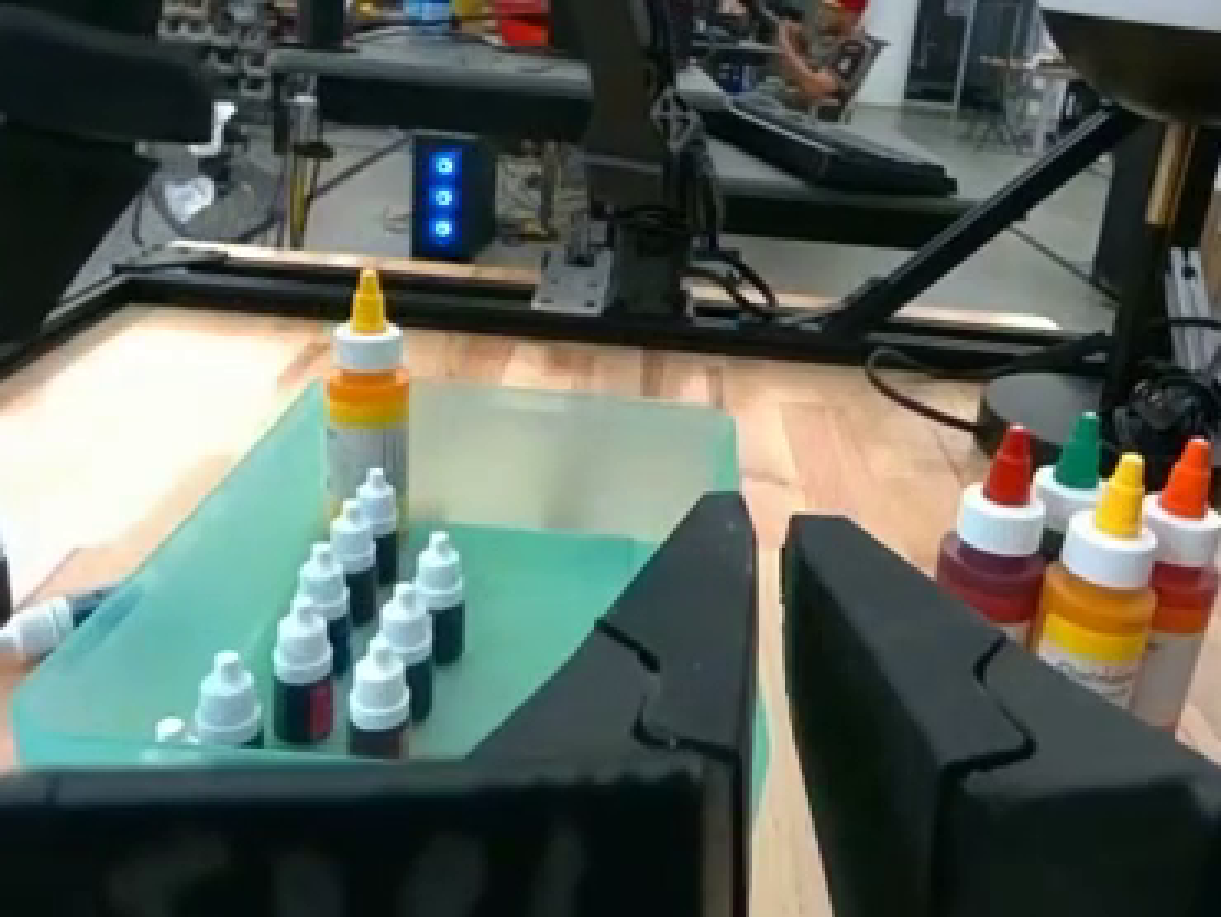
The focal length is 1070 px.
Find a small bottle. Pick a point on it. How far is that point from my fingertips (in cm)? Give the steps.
Where the fingertips would meet: pixel (781, 547), depth ≈ 11.0 cm
Small bottle: pixel (1093, 601), depth ≈ 35.7 cm
Forward = object depth - fingertip depth = 35.7 - 11.0 = 24.7 cm
Right of the fingertips ≈ 12.8 cm
Down from the fingertips ≈ 6.2 cm
Straight-line distance = √(forward² + right² + down²) = √(24.7² + 12.8² + 6.2²) = 28.5 cm
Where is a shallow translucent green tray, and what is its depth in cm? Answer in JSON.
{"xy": [559, 479], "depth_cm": 58.9}
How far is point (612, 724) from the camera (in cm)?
6.2
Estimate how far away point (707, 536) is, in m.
0.10
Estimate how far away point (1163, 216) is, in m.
0.75
